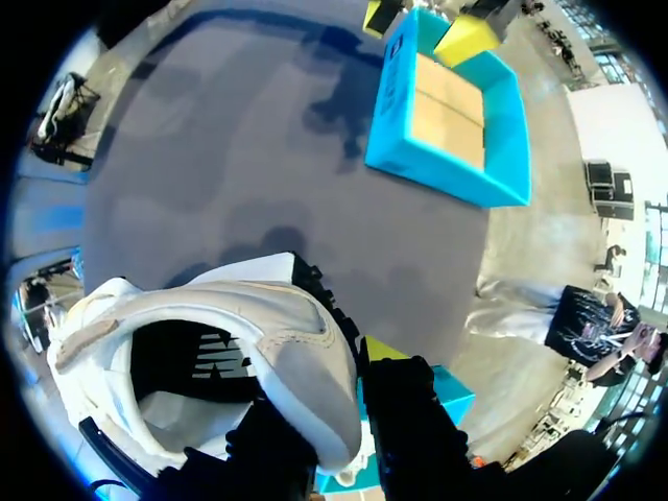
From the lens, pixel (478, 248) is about 45.9 centimeters away.
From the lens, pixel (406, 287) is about 41.9 centimeters away.
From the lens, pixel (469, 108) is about 39.5 centimeters away.
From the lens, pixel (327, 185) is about 35.1 centimeters away.
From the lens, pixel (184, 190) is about 28.6 centimeters away.
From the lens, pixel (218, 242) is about 31.7 centimeters away.
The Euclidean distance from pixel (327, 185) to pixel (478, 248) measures 37.6 centimeters.
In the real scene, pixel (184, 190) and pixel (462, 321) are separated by 65.9 centimeters, point to point.
